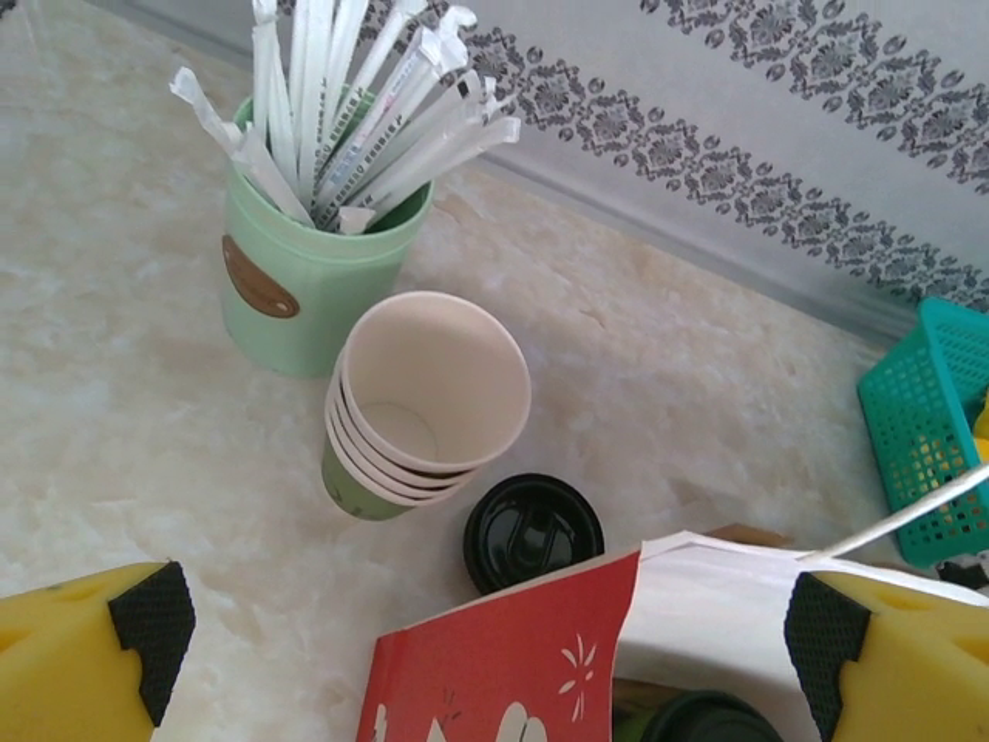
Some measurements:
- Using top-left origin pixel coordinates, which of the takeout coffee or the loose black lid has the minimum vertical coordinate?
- The loose black lid
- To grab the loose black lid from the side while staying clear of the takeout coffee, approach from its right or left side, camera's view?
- Left
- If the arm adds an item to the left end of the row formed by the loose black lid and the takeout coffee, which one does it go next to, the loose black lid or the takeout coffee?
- The loose black lid
